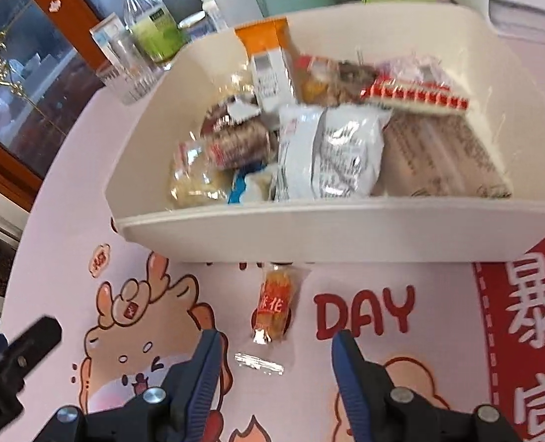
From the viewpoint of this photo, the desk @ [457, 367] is 6 inches away.
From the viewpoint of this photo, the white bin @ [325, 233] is 7 inches away.
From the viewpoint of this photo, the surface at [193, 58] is 12 inches away.
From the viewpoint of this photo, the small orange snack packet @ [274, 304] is 8 inches away.
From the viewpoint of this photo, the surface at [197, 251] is 9 inches away.
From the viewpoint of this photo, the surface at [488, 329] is 6 inches away.
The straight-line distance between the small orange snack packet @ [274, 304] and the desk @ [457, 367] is 5 inches.
